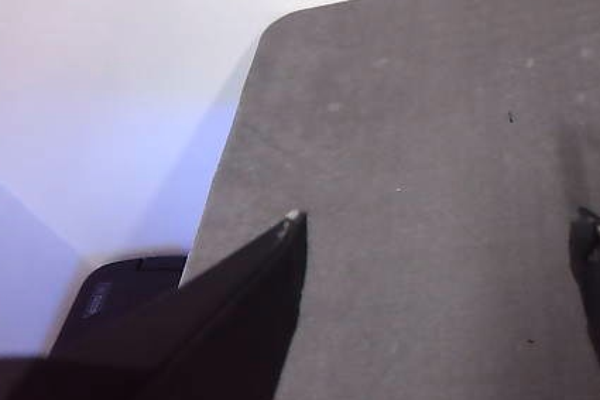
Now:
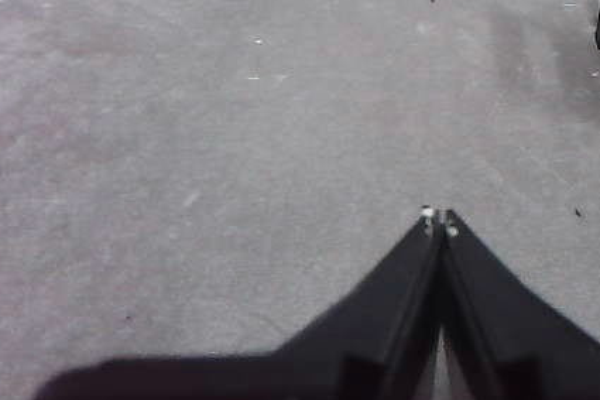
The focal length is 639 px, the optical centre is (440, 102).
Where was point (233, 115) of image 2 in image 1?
[400, 269]
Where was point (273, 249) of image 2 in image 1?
[449, 383]
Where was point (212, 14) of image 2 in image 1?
[361, 162]
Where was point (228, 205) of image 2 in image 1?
[416, 350]
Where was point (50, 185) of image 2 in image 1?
[314, 344]
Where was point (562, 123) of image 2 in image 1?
out of view
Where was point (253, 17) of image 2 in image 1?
[389, 162]
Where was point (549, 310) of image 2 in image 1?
on the gripper
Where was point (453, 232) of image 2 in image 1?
on the gripper
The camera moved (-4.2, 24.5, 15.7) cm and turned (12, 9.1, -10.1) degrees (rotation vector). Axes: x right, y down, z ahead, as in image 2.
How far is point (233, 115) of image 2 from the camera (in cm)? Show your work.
Same point in image 1: (400, 269)
Lens distortion: small
Without the rotation = (400, 269) rotated by (-12, -9.1, 10.1) degrees = (244, 409)
Parallax in y = 409 - 115 = 294 px
Pixels from centre = 409 - 102 = 307 px
Depth = (focal length * move down - pixels from centre * move ahead) / parallax = (639 * 24.5 - 307 * 15.7) / 294 = (15655.5 - 4819.9) / 294 = 10835.6 / 294 = 36.9 cm
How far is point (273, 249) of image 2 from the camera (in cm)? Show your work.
Same point in image 1: (449, 383)
Lens distortion: small
Without the rotation = (449, 383) rotated by (-12, -9.1, 10.1) degrees = (271, 556)
Parallax in y = 556 - 249 = 307 px
Pixels from centre = 556 - 102 = 454 px
Depth = (focal length * move down - pixels from centre * move ahead) / parallax = (639 * 24.5 - 454 * 15.7) / 307 = (15655.5 - 7127.8) / 307 = 8527.7 / 307 = 27.8 cm
